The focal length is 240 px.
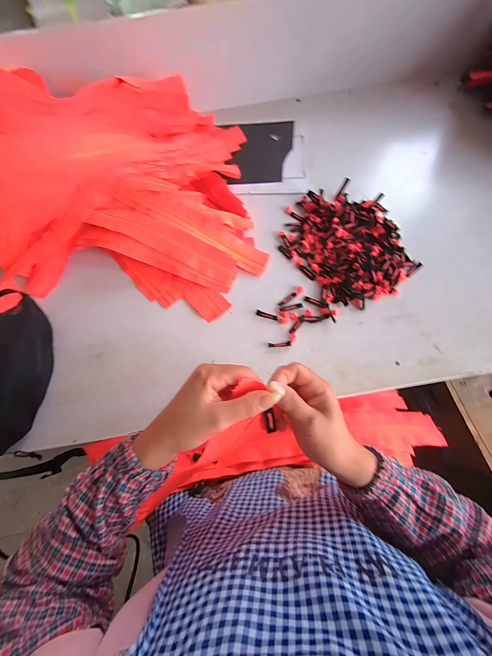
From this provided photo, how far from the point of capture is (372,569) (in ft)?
0.69

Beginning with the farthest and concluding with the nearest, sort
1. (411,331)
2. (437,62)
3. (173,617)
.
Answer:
(437,62)
(411,331)
(173,617)

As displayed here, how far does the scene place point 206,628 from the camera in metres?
0.18

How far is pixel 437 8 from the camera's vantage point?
2.115 ft

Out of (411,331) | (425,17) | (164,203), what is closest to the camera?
(411,331)

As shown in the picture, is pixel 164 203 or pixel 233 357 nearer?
pixel 233 357

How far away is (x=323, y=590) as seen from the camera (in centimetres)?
19.4

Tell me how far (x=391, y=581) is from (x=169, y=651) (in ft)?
0.58

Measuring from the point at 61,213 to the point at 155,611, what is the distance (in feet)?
2.21

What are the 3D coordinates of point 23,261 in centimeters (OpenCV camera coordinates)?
(-49.8, -14.8, 54.6)

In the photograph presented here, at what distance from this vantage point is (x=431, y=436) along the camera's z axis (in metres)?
0.48

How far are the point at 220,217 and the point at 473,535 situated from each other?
2.017 ft

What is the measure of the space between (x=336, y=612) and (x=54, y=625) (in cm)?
22.9

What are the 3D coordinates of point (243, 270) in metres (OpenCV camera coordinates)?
(-0.006, -0.127, 0.539)

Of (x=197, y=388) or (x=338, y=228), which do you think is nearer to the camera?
(x=197, y=388)

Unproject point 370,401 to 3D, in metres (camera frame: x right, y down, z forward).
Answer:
(0.245, 0.144, 0.480)

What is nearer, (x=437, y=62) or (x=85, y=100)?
(x=85, y=100)

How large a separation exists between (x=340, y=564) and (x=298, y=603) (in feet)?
0.16

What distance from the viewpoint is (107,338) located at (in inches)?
19.85

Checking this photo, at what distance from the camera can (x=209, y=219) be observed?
532 millimetres

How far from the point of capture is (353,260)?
51.7cm

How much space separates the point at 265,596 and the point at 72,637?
0.522 feet

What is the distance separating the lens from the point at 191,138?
67.0 cm
